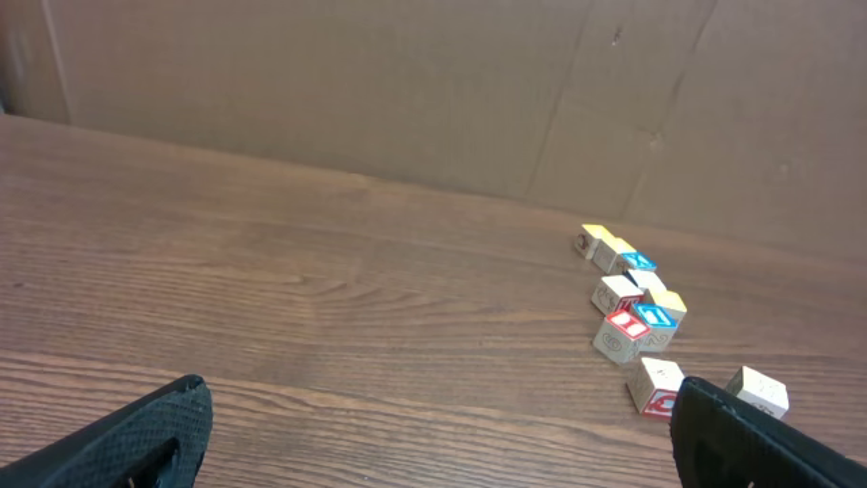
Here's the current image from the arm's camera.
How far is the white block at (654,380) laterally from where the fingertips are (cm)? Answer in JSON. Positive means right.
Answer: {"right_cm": 16.0}
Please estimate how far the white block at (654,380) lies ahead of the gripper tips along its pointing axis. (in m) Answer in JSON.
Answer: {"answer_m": 0.171}
